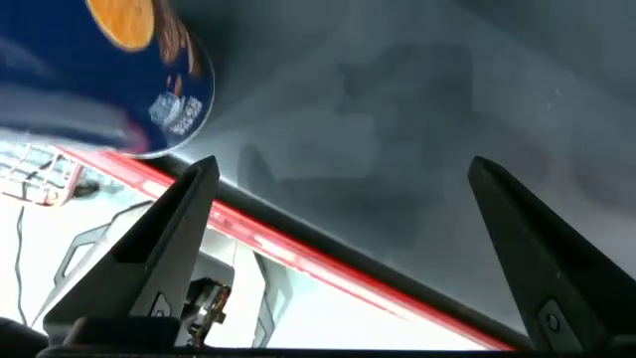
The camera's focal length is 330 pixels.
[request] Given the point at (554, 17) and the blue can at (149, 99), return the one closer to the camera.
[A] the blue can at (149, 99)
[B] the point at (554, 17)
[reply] A
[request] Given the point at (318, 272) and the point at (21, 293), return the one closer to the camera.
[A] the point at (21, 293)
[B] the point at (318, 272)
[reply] B
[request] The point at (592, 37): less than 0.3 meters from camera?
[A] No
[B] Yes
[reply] B
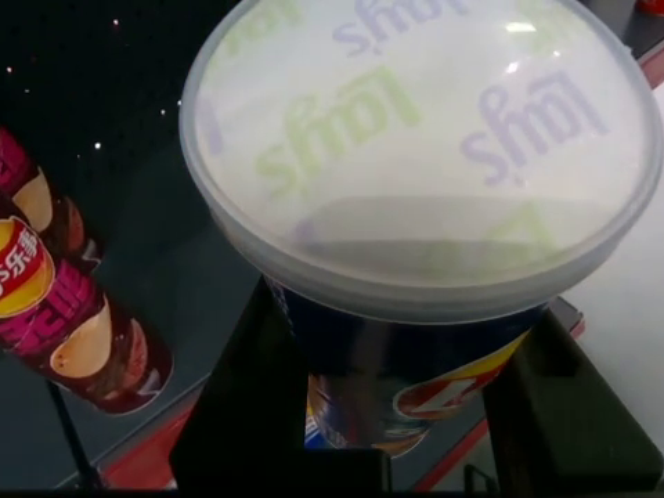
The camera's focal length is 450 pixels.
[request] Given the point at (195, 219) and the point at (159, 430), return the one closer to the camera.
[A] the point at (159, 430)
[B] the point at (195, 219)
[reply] A
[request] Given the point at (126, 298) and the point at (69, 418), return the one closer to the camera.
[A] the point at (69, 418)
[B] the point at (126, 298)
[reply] A
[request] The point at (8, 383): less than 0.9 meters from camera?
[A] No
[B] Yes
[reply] B
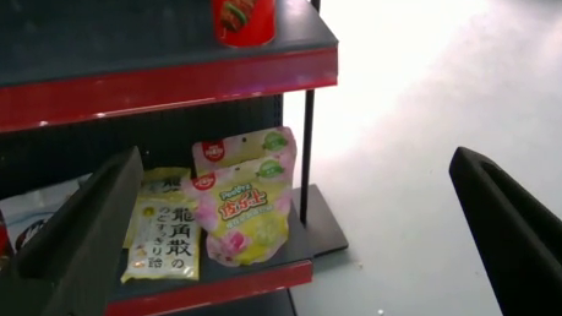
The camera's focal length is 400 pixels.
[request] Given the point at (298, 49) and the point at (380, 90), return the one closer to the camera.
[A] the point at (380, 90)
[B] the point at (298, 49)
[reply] B
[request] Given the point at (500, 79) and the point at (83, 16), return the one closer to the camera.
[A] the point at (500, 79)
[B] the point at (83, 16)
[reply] B
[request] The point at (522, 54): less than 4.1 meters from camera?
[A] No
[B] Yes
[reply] B
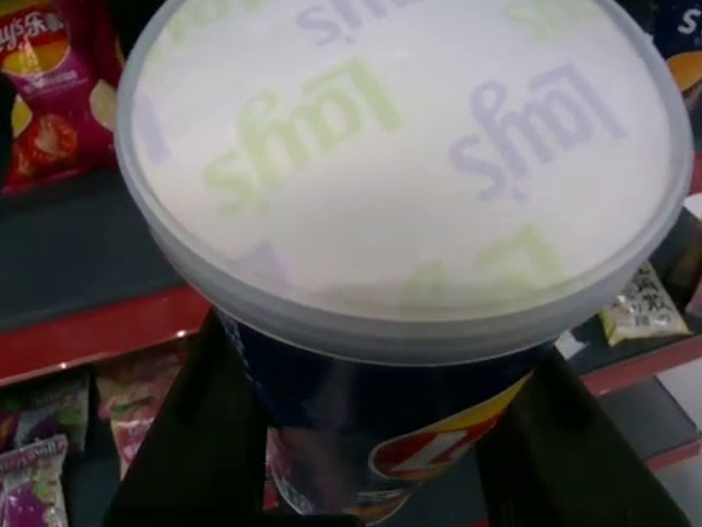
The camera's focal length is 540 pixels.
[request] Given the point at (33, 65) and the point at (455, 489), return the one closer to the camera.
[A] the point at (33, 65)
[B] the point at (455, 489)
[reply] A
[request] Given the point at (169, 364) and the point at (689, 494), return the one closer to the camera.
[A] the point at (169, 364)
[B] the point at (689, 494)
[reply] A
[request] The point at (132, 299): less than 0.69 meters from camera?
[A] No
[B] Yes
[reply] B
